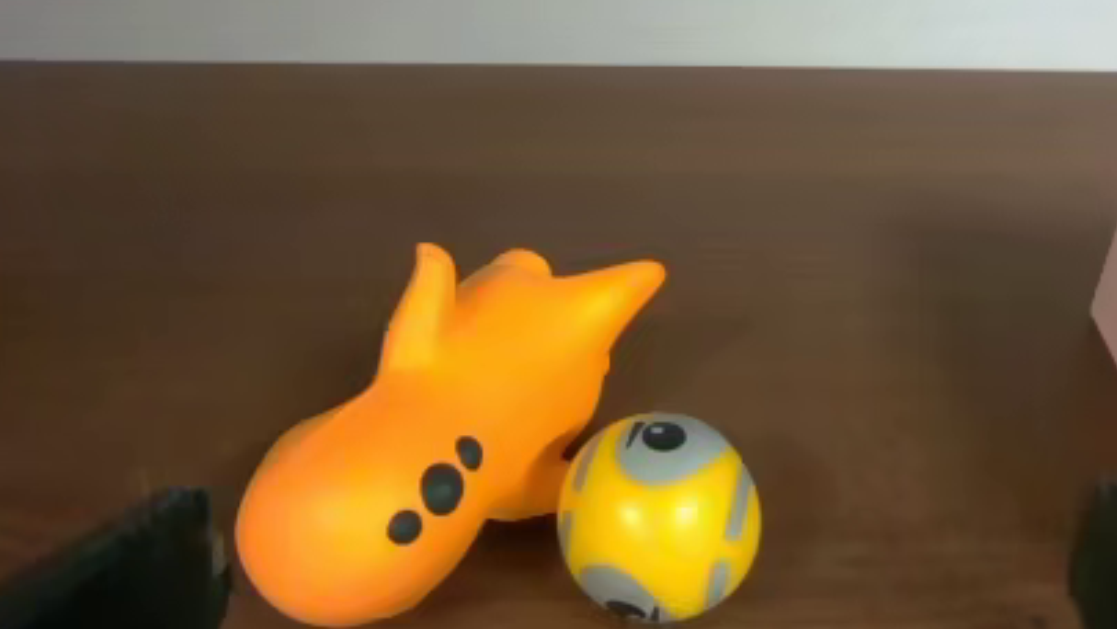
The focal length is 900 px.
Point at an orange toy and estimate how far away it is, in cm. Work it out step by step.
Position in the image: (428, 459)
Endpoints: (306, 622), (558, 280)
Span in the image = √((558 - 306)² + (622 - 280)²) = 425 px
Real span ≈ 12.6 cm
Depth = focal length · real span / span in the image = 900 · 12.6 / 425 = 26.7 cm
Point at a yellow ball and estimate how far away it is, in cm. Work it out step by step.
Position in the image: (657, 514)
Endpoints: (659, 415), (659, 622)
Span in the image = 622 - 415 = 207 px
Real span ≈ 5.5 cm
Depth = focal length · real span / span in the image = 900 · 5.5 / 207 = 23.9 cm
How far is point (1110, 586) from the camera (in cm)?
8.9
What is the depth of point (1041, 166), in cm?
49.7
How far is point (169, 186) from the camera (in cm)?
48.3
